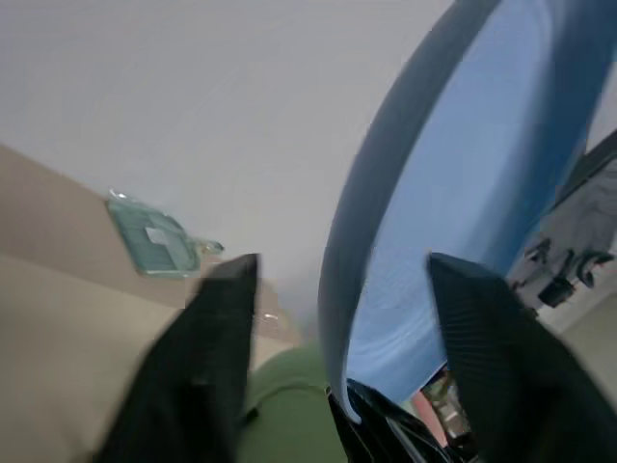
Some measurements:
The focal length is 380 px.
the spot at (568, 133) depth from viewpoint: 18.3 centimetres
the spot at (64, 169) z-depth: 53.9 centimetres
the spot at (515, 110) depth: 16.9 centimetres
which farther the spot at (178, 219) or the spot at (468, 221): The spot at (178, 219)
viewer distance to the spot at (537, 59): 16.0 centimetres
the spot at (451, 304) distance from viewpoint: 8.9 centimetres
